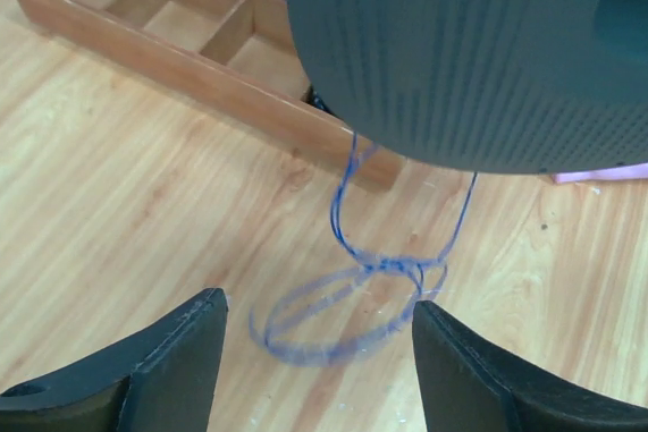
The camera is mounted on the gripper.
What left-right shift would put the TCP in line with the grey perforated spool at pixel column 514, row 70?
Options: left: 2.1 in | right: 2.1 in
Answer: right: 2.1 in
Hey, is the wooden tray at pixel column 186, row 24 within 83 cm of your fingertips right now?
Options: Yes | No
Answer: Yes
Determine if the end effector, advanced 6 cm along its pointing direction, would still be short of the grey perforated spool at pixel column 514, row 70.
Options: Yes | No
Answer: No
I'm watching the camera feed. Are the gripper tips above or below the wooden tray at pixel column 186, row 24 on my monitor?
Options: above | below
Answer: below
